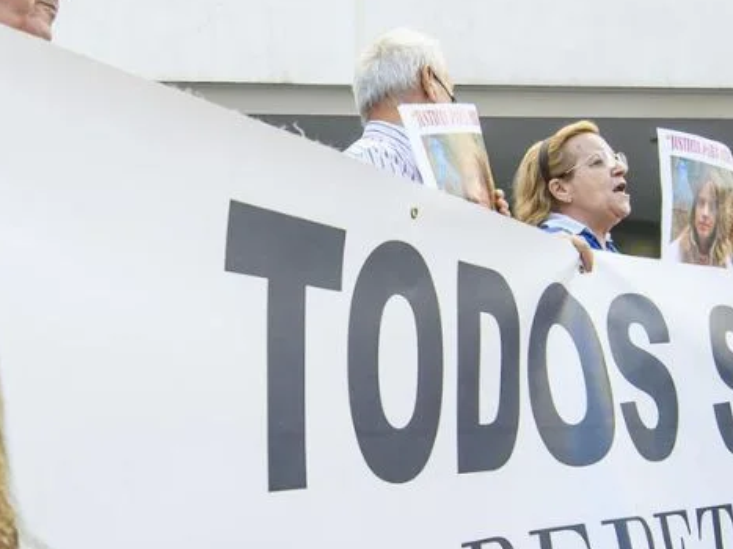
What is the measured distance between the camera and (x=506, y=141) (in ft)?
29.1

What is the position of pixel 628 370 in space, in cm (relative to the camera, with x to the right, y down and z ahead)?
(54, 21, 209)

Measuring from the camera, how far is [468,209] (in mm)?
1797

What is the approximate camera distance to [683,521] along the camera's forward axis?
210 centimetres

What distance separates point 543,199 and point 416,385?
3.97ft

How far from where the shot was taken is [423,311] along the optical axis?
64.6 inches

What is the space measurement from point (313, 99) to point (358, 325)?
20.2 feet

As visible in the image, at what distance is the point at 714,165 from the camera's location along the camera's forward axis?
2.67 m

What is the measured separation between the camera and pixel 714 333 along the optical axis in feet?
7.85

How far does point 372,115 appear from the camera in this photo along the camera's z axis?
2450 mm

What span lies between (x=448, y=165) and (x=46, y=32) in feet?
2.95

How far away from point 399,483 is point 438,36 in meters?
6.48

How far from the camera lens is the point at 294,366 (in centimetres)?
137

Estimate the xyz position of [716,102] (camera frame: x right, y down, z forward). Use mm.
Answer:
(2685, -1300, 8108)

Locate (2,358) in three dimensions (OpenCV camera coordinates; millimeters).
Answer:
(-387, 89, 993)

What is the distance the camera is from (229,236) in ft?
4.32
